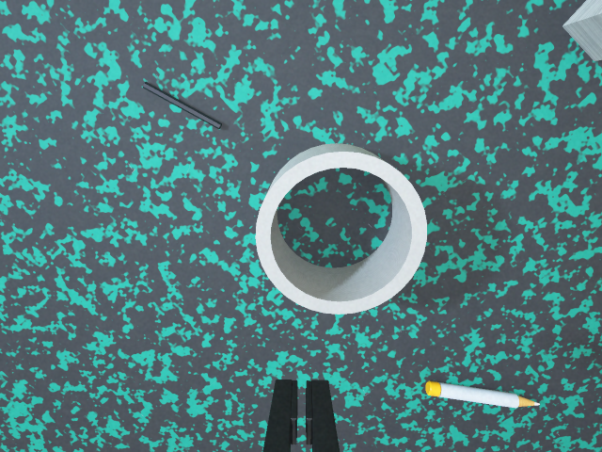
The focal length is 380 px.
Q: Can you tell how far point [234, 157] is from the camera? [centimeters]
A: That's 23.9 centimeters.
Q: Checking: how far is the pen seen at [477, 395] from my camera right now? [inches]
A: That's 11.0 inches.
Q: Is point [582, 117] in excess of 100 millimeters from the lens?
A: Yes.
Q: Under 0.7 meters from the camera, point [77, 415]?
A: Yes.
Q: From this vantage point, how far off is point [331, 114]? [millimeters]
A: I'd estimate 231 millimeters.
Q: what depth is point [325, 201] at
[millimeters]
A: 247 millimeters.
